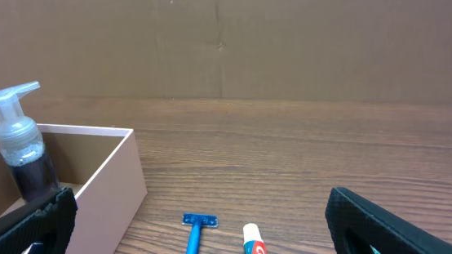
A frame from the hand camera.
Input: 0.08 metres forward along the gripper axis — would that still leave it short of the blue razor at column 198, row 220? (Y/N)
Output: Y
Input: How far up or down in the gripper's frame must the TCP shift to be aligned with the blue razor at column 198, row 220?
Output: down: 0.177 metres
